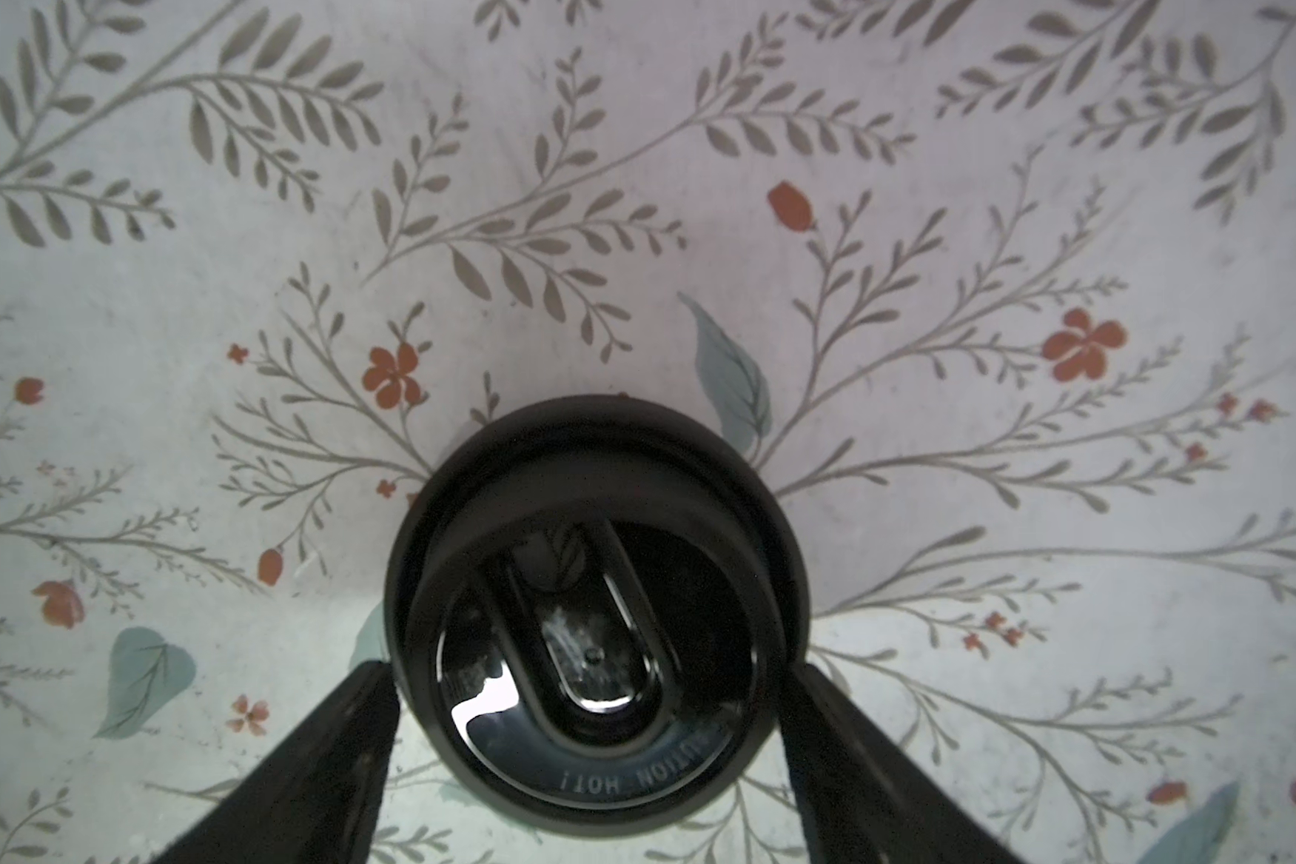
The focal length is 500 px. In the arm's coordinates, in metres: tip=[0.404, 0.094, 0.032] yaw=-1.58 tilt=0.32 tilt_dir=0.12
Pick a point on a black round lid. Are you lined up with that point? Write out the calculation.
Black round lid: pixel (598, 592)
Going straight down, the gripper lands at: (590, 691)
Error right in the picture ≈ 0.001 m
Error up in the picture ≈ 0.019 m
Picture right, in the arm's axes = (cos(yaw), sin(yaw)) = (cos(-1.58), sin(-1.58)) = (-0.009, -1.000)
Picture up, in the arm's axes = (-sin(yaw), cos(yaw)) = (1.000, -0.009)
Move = error right * picture right + error up * picture up = 0.001 * (-0.009, -1.000) + 0.019 * (1.000, -0.009) = (0.019, -0.001) m
New position = tip + move = (0.404, 0.094) + (0.019, -0.001) = (0.423, 0.093) m
Length of the move = sqrt(0.019^2 + (-0.001)^2) = 0.019 m
Lined up (within 0.02 m)? 0.019 < 0.02, so yes
